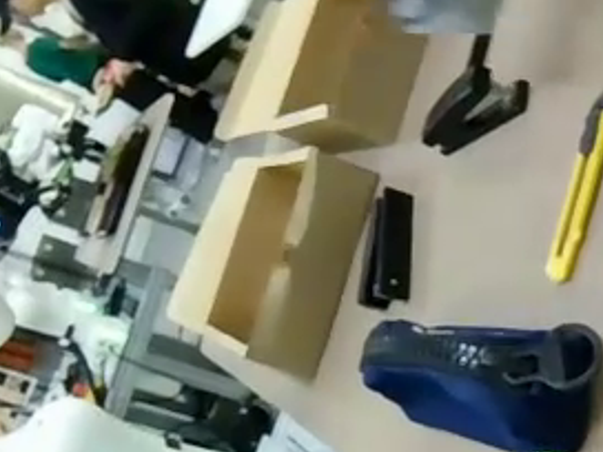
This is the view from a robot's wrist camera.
### How far off is the surface at (1, 229) from the surface at (397, 58)?
1: 51.4 inches
2: 26.6 inches
2

### What distance is there between the surface at (559, 437) and the surface at (581, 391)?
1: 2.7 inches
2: 1.3 inches
2

### ok so the surface at (198, 300) and the surface at (524, 91), which one is further away from the camera in this shot
1: the surface at (524, 91)
2: the surface at (198, 300)
2

### Distance from the surface at (593, 169) to the surface at (198, 300)?
1: 49.1 inches
2: 25.0 inches
2

### Where along the depth axis is the surface at (397, 58), counting from the camera?
1: 8.3 inches
2: 4.1 inches
3: 17.1 inches
4: 35.0 inches
4

### Given 33 inches, is the surface at (559, 437) nearer the camera than that?
1: Yes
2: No
1

### Give the depth of the surface at (1, 229) relative to the camera.
1: 89.8 inches
2: 47.0 inches
2

